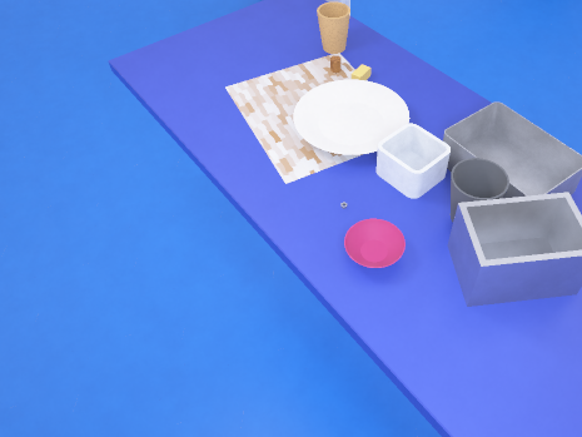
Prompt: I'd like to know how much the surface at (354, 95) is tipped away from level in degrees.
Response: 23 degrees

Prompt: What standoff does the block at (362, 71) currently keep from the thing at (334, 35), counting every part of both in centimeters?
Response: 8.3 centimetres

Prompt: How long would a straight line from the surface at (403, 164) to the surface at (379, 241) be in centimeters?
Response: 12.8 centimetres

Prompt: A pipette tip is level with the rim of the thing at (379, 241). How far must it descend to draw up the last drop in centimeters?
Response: 2.1 centimetres

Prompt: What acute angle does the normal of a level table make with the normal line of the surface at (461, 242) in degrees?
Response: 90 degrees

